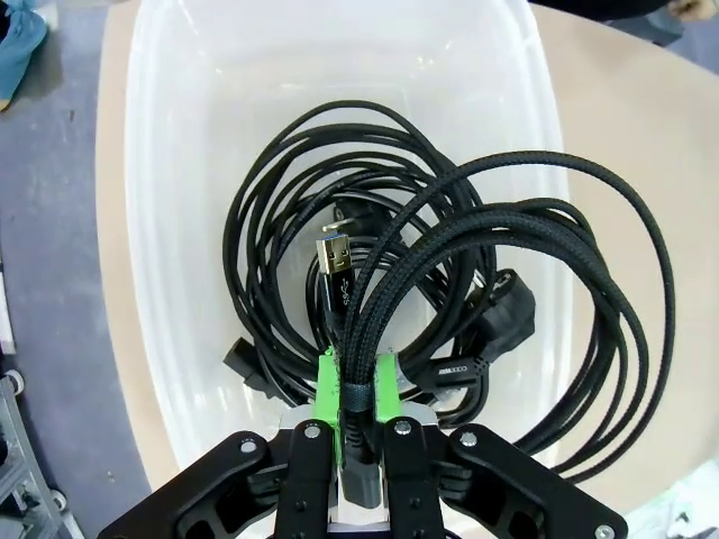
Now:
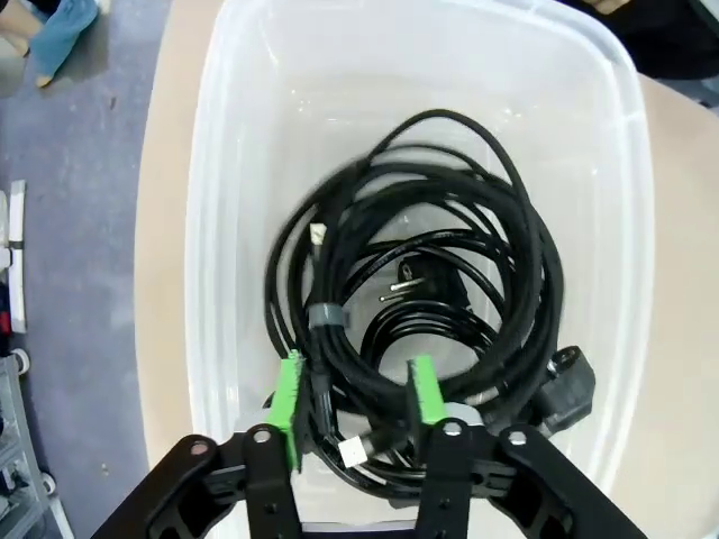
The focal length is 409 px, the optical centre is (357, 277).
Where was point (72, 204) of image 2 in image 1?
[44, 220]
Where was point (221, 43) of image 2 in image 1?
[141, 35]
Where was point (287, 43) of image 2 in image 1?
[203, 27]
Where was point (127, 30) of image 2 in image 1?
[77, 43]
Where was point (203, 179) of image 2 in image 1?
[135, 148]
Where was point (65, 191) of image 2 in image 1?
[36, 208]
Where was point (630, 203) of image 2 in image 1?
[536, 120]
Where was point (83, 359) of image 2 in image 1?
[74, 371]
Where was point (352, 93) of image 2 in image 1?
[273, 64]
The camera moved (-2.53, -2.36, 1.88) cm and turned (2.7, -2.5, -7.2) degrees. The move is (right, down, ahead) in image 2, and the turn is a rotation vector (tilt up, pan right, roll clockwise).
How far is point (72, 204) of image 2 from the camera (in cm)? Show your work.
Match in image 1: (44, 220)
Lens distortion: too large to triangulate
Estimated depth ≈ 103.2 cm
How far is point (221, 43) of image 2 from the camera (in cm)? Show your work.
Match in image 1: (141, 35)
Lens distortion: too large to triangulate
Estimated depth ≈ 13.8 cm
